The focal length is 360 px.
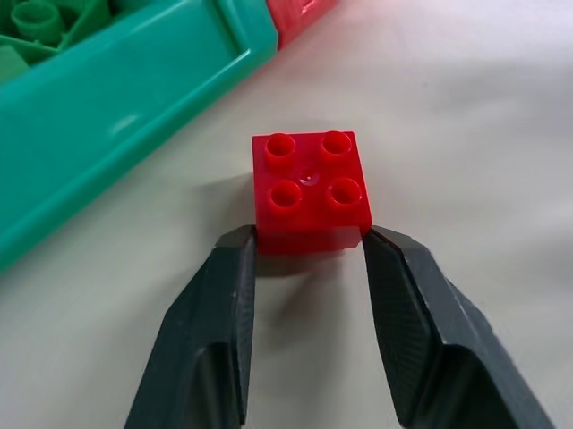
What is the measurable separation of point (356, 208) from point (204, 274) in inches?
1.79

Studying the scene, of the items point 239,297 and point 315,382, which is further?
point 315,382

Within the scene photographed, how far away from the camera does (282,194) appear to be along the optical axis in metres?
0.100

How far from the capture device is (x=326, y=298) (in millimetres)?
107

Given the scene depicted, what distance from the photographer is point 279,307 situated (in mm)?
105

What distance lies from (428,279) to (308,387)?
0.162ft

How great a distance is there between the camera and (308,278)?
10.7 centimetres

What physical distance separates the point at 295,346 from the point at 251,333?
15 millimetres

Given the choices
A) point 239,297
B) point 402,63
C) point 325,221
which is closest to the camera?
point 239,297

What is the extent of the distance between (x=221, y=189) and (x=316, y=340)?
56 mm

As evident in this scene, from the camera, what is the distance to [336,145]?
0.107m

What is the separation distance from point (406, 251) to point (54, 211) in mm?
83

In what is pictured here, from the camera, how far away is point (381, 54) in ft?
0.537

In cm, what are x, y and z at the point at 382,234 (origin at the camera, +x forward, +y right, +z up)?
(9.2, 2.5, -0.5)

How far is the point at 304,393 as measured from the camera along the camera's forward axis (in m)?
0.096

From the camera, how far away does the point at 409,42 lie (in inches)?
6.68

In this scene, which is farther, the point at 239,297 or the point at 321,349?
the point at 321,349

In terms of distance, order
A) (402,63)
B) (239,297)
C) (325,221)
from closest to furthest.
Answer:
(239,297)
(325,221)
(402,63)

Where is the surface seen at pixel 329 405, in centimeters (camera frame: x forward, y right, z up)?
(9.4, 1.2, -5.1)

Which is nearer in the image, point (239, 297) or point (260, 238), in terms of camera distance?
point (239, 297)

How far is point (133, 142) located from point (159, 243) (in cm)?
3.3

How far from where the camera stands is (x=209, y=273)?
0.076 metres

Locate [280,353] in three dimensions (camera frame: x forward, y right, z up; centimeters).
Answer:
(10.1, -0.2, -3.9)
